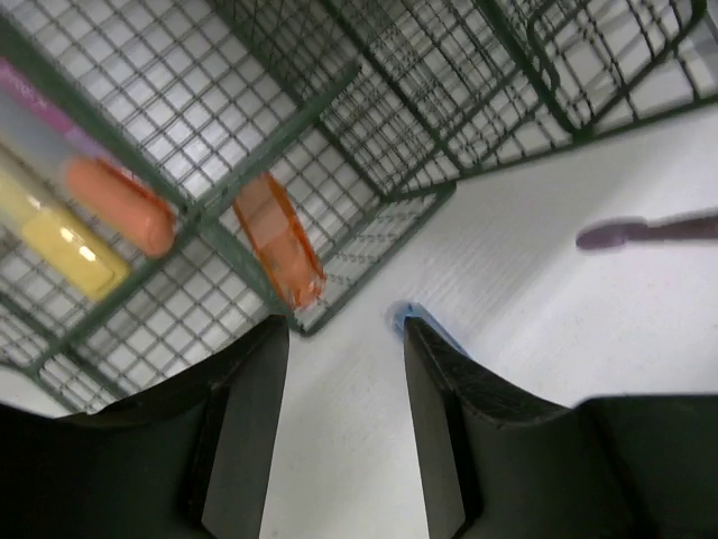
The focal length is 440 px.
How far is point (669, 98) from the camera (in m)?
0.316
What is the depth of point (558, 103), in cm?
11.3
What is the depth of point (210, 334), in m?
0.233
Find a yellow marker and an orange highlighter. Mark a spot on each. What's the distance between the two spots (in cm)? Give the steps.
Yellow marker: at (30, 212), depth ≈ 18.9 cm
Orange highlighter: at (265, 213), depth ≈ 20.5 cm
Offset in the image plane ≈ 9.9 cm
Depth offset = 20.5 - 18.9 = 1.6 cm
Straight-line distance = √(offset in the image plane² + depth offset²) = √(9.9² + 1.6²) = 10.0 cm
